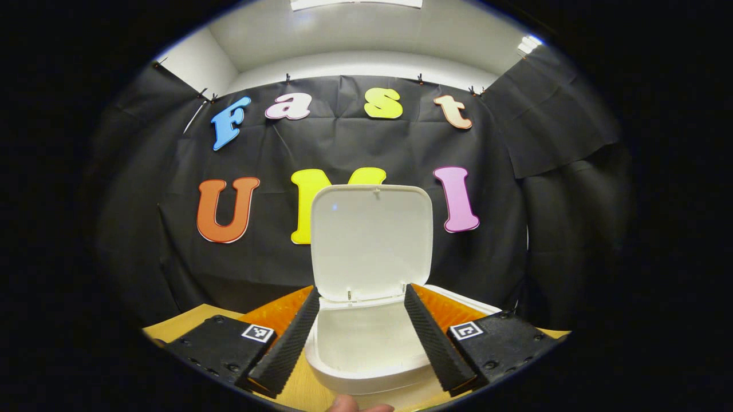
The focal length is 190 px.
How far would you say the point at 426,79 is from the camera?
822 mm

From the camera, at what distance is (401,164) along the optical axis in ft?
2.164

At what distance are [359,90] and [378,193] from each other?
0.801m

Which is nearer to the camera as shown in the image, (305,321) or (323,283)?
(305,321)

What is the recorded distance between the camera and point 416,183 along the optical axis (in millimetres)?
646

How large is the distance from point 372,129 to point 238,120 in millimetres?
638

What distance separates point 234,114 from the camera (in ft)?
1.994

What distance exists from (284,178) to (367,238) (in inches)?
18.74

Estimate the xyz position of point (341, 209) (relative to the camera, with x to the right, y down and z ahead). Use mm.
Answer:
(-29, -1, 229)

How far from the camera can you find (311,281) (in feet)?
1.630

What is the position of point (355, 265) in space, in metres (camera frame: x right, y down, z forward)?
(-0.013, 0.086, 0.239)

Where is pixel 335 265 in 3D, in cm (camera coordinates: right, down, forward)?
(-3.9, 8.5, 23.3)

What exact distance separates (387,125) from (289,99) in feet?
1.615

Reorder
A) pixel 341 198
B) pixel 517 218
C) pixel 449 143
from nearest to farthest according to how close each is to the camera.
1. pixel 341 198
2. pixel 517 218
3. pixel 449 143

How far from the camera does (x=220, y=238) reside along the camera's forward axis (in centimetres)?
48.8

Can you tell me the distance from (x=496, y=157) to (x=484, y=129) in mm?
186

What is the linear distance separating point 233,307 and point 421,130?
3.590ft

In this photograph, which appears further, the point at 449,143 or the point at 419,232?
the point at 449,143

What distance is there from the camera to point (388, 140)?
686 mm

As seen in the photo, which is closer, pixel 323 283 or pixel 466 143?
pixel 323 283

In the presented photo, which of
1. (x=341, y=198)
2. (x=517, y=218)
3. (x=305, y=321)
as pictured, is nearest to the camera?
(x=305, y=321)

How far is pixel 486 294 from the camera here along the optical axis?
56.3 centimetres

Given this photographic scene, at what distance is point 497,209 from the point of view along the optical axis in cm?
61.1
